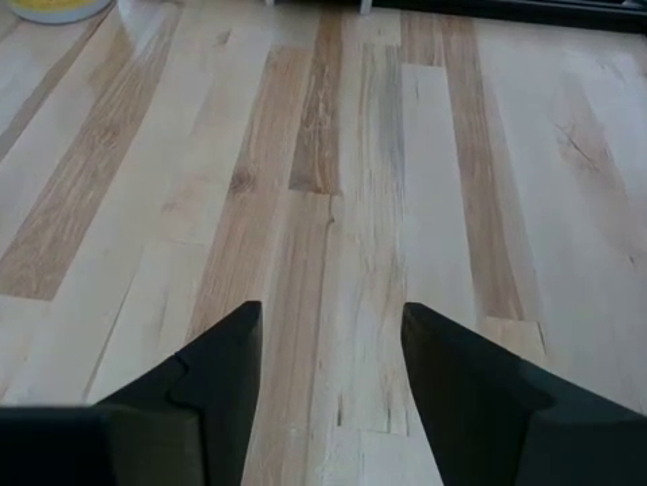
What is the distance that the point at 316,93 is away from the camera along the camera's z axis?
0.396 meters

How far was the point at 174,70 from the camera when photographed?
397 mm

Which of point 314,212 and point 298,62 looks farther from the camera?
point 298,62

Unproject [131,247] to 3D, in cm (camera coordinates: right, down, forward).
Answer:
(-12.9, 0.3, 28.4)

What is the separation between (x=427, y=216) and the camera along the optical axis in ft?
1.066

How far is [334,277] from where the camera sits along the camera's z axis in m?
0.287

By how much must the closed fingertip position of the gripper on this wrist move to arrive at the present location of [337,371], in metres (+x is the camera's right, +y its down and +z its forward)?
(0.005, 0.055, 0.141)

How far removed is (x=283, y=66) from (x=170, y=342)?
284 millimetres

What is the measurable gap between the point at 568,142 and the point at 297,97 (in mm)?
236

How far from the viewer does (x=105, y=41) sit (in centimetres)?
41.4

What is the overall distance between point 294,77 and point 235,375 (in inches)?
14.84

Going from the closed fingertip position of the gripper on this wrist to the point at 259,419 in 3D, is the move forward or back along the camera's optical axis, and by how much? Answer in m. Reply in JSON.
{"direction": "forward", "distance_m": 0.122}

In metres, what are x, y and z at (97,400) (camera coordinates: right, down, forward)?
(-0.122, 0.085, 0.227)

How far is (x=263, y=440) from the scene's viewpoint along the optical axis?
0.226 m

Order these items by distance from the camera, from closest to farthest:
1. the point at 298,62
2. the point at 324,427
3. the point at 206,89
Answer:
the point at 324,427, the point at 206,89, the point at 298,62

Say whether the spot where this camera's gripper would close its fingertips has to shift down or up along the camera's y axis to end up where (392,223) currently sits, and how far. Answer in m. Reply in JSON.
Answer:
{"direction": "up", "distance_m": 0.033}

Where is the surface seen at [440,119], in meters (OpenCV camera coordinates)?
(0.101, -0.108, 0.391)

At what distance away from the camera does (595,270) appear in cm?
31.2

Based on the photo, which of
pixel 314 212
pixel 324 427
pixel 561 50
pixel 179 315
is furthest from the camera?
pixel 561 50

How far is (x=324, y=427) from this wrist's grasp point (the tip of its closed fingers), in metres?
0.147

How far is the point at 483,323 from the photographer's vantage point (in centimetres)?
27.9

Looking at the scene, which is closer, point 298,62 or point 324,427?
point 324,427

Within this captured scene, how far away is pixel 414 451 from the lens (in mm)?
232

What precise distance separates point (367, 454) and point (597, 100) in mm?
391

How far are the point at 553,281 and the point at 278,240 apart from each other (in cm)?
18.6

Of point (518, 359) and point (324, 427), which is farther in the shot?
point (324, 427)

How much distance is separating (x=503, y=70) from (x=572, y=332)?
0.277 m
